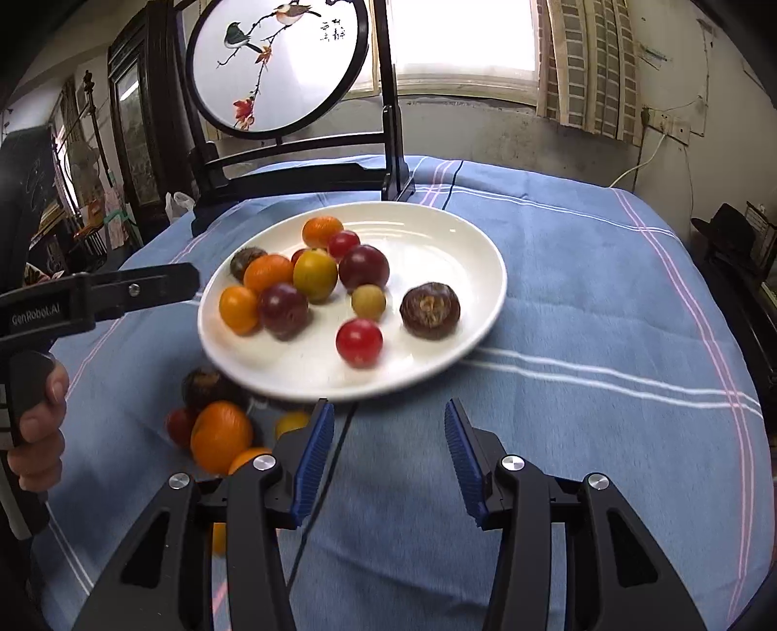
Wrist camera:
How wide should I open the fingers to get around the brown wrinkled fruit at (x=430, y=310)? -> Looks like 0.040 m.
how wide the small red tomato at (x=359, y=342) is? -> I'd estimate 0.030 m.
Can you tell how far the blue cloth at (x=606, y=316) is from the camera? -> Roughly 0.210 m from the viewpoint.
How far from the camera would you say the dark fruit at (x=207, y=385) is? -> 0.154 m, roughly.
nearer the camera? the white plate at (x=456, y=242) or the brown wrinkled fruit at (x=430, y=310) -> The closer one is the brown wrinkled fruit.
